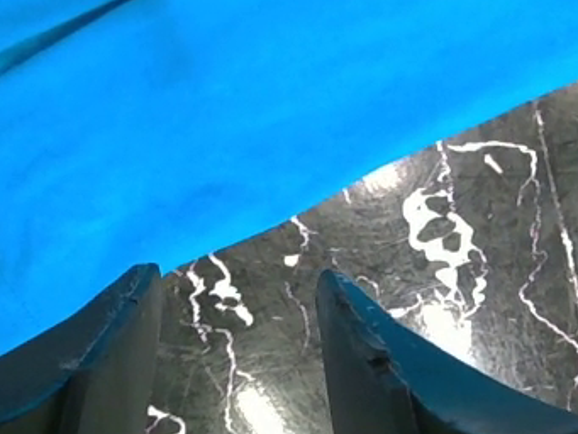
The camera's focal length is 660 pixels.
Can you tell how much farther the camera is from the spot at pixel (441, 207) than from the spot at pixel (356, 58)?
Options: 4.2cm | 27.9cm | 14.9cm | 7.9cm
4.2cm
How far off is the spot at pixel (489, 316) from whoever took this picture?
Options: 31.0cm | 65.7cm
31.0cm
Estimate depth: the spot at pixel (65, 195).
Options: 15.4cm | 24.3cm | 38.4cm
24.3cm
